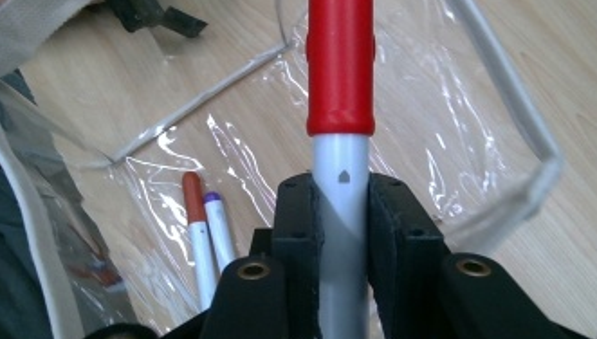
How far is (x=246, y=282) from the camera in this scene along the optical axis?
0.223 ft

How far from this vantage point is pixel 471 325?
57mm

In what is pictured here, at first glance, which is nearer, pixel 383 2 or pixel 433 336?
pixel 433 336

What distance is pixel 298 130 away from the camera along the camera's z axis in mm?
359

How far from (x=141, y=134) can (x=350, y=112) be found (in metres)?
0.312

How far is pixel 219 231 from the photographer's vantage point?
1.060ft

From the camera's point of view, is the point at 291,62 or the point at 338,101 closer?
the point at 338,101

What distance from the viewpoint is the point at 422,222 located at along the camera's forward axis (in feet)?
0.258

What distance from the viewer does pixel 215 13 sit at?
404 mm

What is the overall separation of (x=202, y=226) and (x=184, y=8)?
23.2cm

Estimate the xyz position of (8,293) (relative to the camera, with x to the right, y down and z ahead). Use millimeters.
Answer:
(-240, 102, 325)

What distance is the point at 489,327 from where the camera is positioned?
5.5 centimetres

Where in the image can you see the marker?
(339,69)

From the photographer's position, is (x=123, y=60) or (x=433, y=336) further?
(x=123, y=60)

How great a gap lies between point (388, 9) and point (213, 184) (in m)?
0.241

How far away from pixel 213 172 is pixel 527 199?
27.3 centimetres

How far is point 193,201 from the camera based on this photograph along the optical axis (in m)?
0.335

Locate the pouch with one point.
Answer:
(502, 76)

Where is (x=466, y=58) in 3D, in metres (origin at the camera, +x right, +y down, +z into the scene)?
(0.158, -0.105, 0.367)
